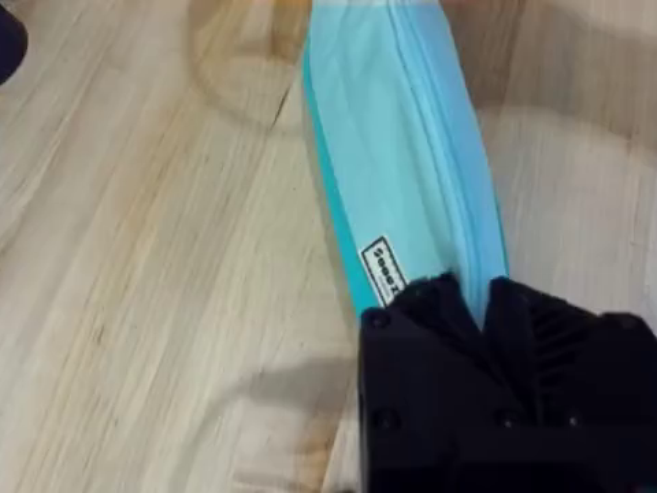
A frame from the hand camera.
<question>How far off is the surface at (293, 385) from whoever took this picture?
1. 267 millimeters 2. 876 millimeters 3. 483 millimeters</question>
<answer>1.</answer>
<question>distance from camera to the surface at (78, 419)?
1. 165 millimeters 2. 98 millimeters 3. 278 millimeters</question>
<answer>3.</answer>
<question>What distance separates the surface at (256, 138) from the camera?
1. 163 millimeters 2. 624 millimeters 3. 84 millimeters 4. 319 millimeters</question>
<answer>4.</answer>
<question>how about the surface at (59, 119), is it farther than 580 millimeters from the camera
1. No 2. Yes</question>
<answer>1.</answer>
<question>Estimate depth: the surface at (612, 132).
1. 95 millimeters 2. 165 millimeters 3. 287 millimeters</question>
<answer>3.</answer>
